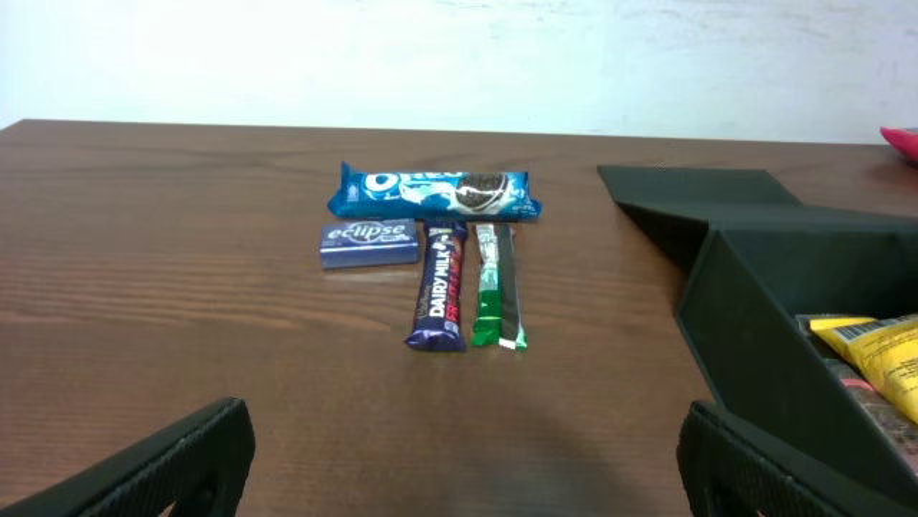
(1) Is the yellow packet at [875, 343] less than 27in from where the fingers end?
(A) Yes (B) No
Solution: (A)
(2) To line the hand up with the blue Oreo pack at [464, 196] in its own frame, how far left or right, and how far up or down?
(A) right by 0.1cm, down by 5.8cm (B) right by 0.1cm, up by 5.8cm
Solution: (A)
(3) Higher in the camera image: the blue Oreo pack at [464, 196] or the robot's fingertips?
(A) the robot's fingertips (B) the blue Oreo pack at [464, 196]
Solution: (B)
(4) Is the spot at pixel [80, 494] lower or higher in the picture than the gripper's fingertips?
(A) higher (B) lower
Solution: (B)
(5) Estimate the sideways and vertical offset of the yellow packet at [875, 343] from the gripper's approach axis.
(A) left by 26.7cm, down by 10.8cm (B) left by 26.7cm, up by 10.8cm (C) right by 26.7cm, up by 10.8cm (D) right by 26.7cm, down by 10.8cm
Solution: (D)
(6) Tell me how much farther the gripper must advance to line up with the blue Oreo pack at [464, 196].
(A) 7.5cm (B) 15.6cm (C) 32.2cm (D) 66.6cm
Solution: (C)
